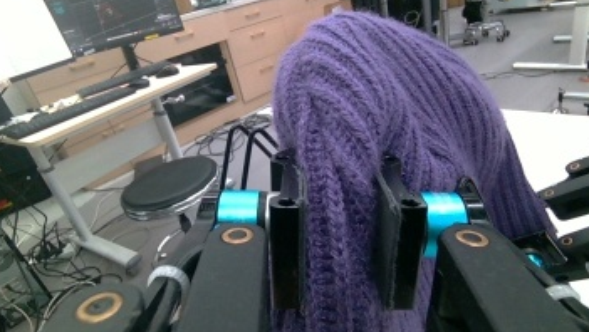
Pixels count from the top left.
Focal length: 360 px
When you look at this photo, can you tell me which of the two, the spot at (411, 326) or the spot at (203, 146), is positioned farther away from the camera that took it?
spot at (203, 146)

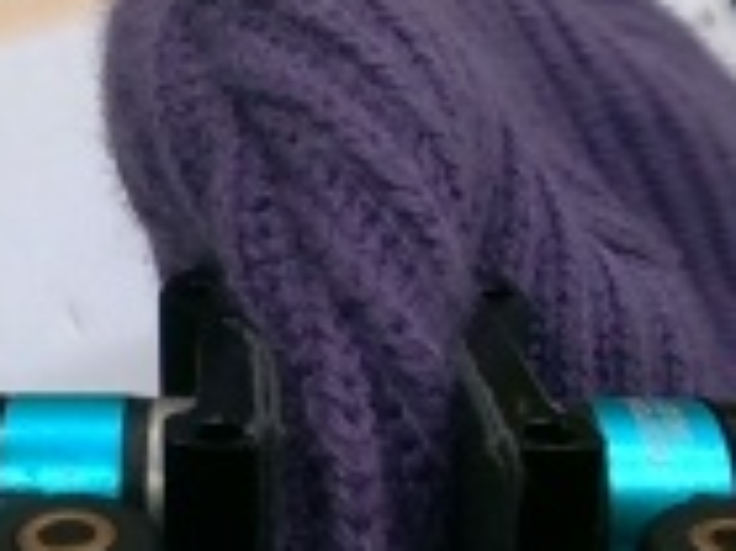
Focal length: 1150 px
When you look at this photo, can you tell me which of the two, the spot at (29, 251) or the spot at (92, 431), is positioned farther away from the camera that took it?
spot at (29, 251)

